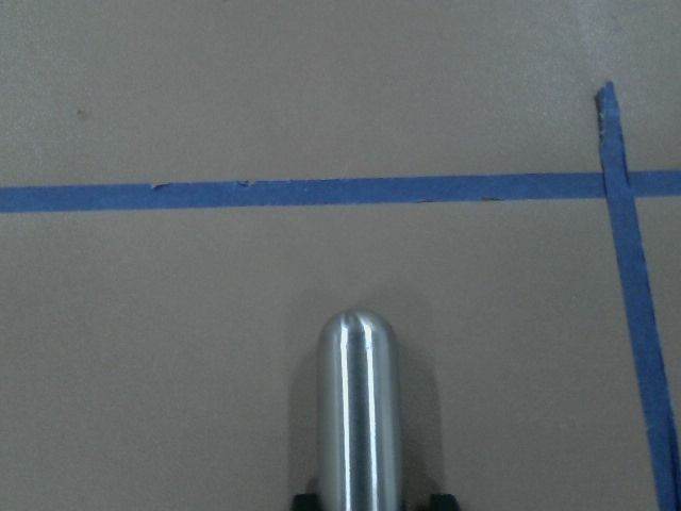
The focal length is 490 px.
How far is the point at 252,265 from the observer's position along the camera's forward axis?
17.2cm

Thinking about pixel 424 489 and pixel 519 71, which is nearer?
pixel 424 489

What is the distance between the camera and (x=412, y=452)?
0.158m

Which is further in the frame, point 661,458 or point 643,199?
point 643,199

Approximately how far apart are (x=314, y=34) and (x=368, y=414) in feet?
0.467

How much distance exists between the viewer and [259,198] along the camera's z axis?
6.98 inches

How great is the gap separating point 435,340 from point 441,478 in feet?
0.142

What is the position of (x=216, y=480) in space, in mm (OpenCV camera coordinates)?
(-39, 70, 156)

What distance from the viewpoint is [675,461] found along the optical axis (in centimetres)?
15.7

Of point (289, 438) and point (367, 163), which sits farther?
point (367, 163)

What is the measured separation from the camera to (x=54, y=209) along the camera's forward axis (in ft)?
0.576

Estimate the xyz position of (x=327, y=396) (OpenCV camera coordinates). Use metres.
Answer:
(-0.004, 0.042, 0.151)

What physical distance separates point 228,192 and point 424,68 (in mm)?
88

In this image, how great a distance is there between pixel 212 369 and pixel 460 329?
0.084m

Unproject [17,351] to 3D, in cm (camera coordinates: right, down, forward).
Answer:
(-10.8, 3.1, 16.4)

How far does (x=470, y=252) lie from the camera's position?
0.173m

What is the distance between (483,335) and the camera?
166mm

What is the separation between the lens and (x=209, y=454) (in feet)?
0.516

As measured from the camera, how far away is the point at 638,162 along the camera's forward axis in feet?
0.594

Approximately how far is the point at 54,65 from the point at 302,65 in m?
0.095

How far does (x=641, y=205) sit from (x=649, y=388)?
6.4cm
